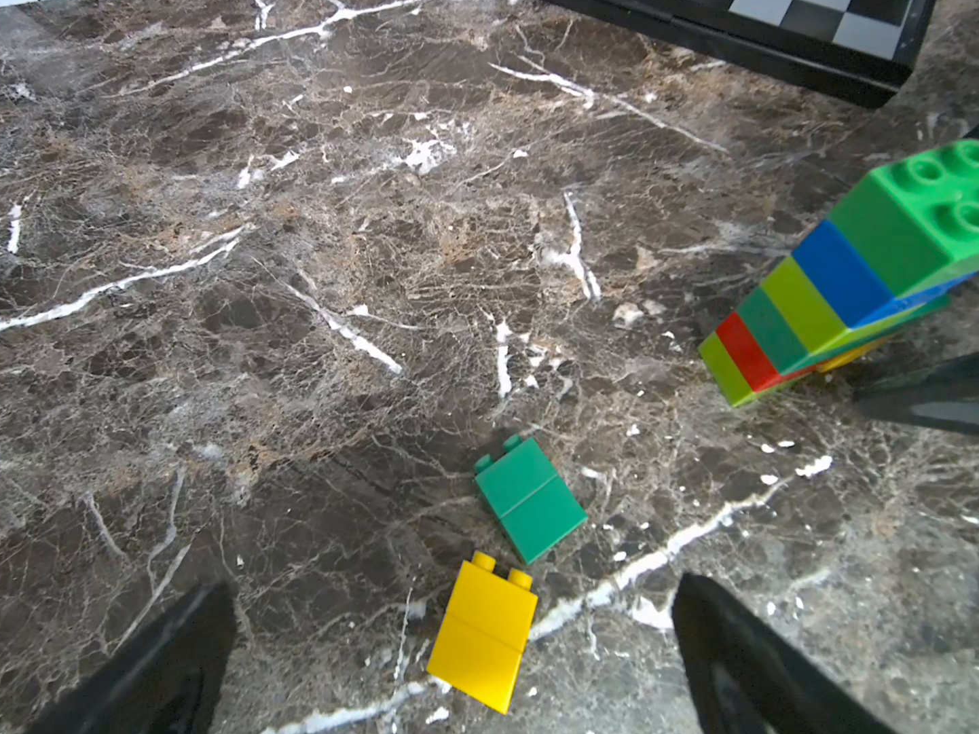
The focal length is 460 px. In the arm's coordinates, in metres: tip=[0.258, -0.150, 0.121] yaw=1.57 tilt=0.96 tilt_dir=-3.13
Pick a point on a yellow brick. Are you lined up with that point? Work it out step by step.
Yellow brick: at (480, 642)
Going straight down, the gripper lands at: (453, 596)
Gap right in the picture ≈ 0.010 m
Gap up in the picture ≈ -0.015 m
Picture right, in the arm's axes = (cos(yaw), sin(yaw)) = (cos(1.57), sin(1.57)) = (0.001, 1.000)
Picture up, in the arm's axes = (-sin(yaw), cos(yaw)) = (-1.000, 0.001)
Move = gap right * picture right + gap up * picture up = 0.010 * (0.001, 1.000) + (-0.015) * (-1.000, 0.001) = (0.015, 0.010) m
Target = tip + move = (0.258, -0.150) + (0.015, 0.010) = (0.273, -0.140) m
Length of the move = sqrt(0.015^2 + 0.010^2) = 0.018 m
Lined up (within 0.02 m)? 0.018 < 0.02, so yes
